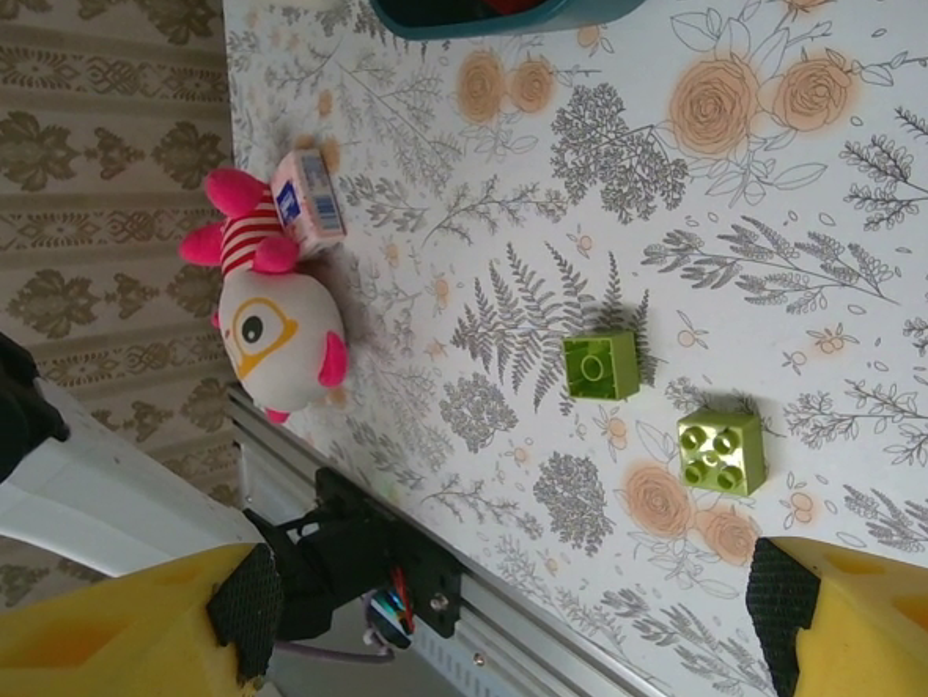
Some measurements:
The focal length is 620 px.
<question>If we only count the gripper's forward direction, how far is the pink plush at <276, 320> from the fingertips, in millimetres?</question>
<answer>350 millimetres from the fingertips.</answer>
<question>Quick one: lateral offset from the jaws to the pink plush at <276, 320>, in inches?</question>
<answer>Something like 6.7 inches to the left.</answer>
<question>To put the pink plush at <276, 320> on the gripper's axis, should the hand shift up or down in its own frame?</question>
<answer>It's down.</answer>
